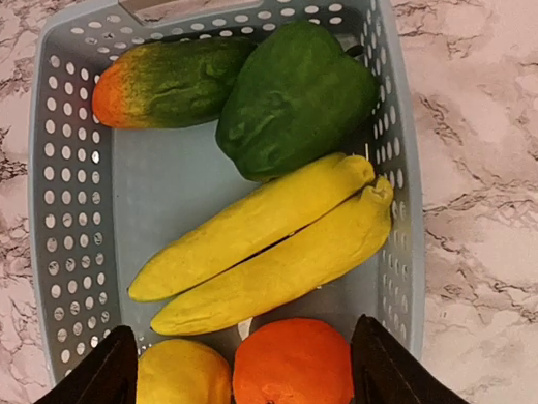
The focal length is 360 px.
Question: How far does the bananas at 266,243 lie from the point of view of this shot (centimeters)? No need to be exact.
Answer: 21

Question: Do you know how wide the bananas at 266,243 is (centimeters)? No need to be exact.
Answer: 3

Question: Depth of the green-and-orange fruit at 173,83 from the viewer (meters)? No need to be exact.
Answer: 0.20

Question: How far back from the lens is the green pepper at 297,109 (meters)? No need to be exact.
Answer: 0.17

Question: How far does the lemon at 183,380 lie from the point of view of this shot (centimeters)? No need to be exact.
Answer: 18

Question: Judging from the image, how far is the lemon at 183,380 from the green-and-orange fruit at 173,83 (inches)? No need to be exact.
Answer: 7

